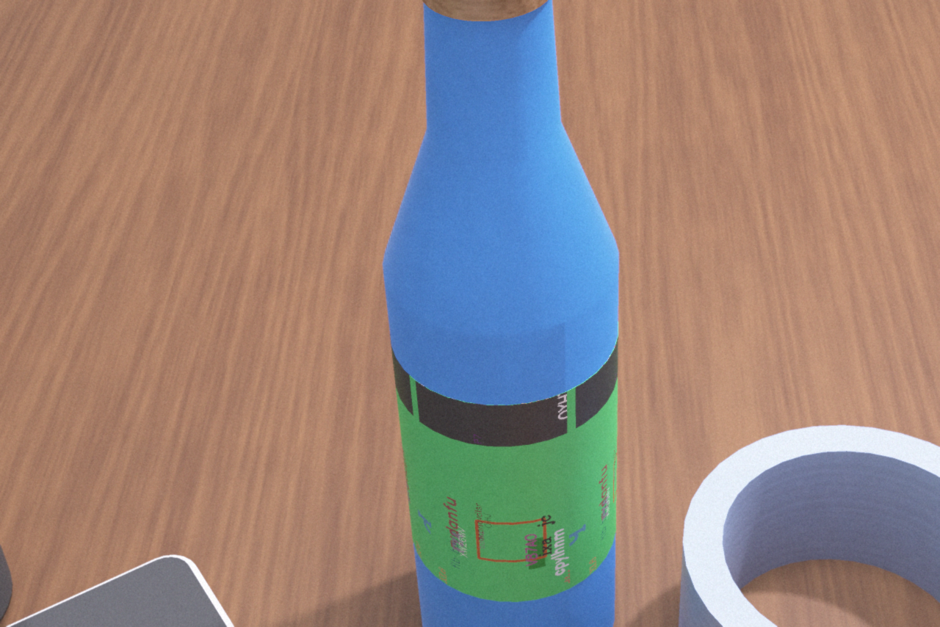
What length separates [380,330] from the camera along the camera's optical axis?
591 mm

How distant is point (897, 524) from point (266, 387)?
22.9 cm

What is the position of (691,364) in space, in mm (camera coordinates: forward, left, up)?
(567, -81, -19)

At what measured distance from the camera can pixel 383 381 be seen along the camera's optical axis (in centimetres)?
56.9

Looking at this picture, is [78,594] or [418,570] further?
[78,594]

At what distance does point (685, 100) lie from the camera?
2.312ft

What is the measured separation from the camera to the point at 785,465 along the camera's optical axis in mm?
462

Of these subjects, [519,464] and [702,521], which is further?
[702,521]

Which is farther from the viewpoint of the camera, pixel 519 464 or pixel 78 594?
pixel 78 594

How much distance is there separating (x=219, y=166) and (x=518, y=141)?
0.350 metres

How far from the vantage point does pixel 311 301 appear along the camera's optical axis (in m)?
0.607

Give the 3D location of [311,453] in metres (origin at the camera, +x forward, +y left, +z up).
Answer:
(0.542, 0.055, -0.049)

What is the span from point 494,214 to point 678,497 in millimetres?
187

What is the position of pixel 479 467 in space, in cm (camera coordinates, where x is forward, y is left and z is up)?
(40.3, -0.3, -4.0)

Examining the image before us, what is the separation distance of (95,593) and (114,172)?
0.250 metres

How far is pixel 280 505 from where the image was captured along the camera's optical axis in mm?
523

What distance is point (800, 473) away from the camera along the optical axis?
467 millimetres

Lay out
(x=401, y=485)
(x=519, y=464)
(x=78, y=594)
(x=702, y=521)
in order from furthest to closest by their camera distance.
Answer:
(x=401, y=485) > (x=78, y=594) > (x=702, y=521) > (x=519, y=464)

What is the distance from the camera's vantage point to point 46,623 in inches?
18.84

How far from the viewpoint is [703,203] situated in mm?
643

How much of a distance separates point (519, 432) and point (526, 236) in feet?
0.184

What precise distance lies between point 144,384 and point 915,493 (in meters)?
0.277

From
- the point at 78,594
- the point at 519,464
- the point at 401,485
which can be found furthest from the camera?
the point at 401,485
